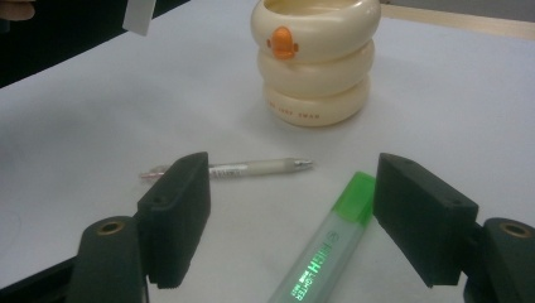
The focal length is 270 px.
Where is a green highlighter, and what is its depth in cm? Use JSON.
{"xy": [324, 253], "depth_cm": 16.2}
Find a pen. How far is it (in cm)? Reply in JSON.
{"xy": [244, 168], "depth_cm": 22.3}
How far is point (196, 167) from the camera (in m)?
0.086
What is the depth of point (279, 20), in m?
0.194
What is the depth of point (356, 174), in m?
0.198
